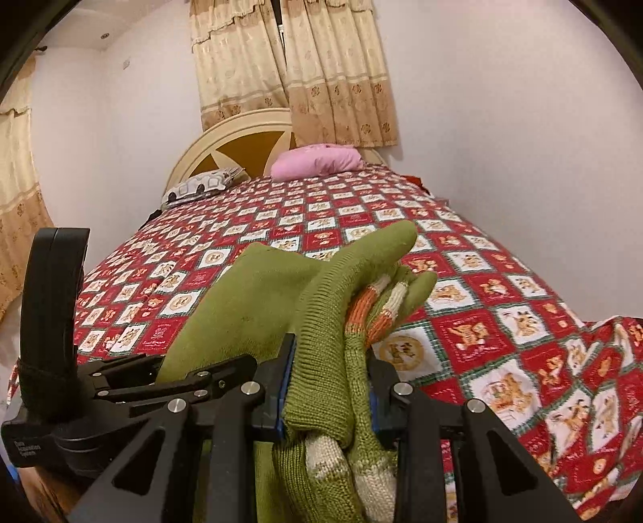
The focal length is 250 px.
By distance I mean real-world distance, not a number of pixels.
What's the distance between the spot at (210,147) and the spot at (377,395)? 207.0 cm.
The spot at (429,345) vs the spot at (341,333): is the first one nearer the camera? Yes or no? No.
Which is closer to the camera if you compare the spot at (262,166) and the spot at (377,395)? The spot at (377,395).
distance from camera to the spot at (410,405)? 6.8 cm.
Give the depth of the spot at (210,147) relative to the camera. 160.4 cm.
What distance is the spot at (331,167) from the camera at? 130.0 cm.
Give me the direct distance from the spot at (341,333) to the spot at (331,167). 135.4 cm.
